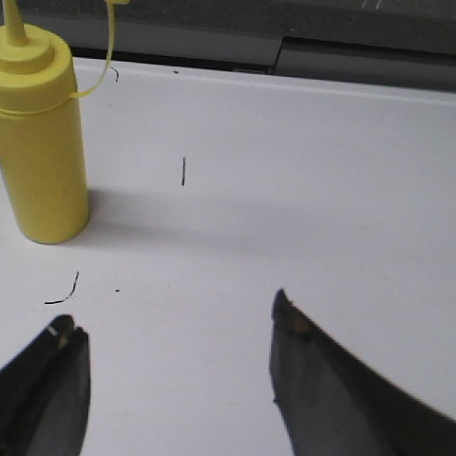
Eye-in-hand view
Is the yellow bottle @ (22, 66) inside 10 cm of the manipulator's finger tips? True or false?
False.
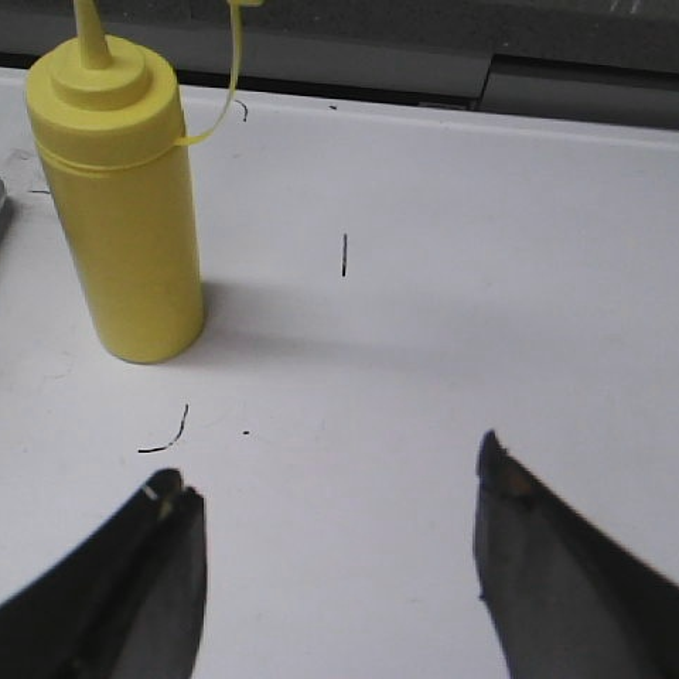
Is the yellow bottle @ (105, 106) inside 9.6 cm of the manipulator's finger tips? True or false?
False.
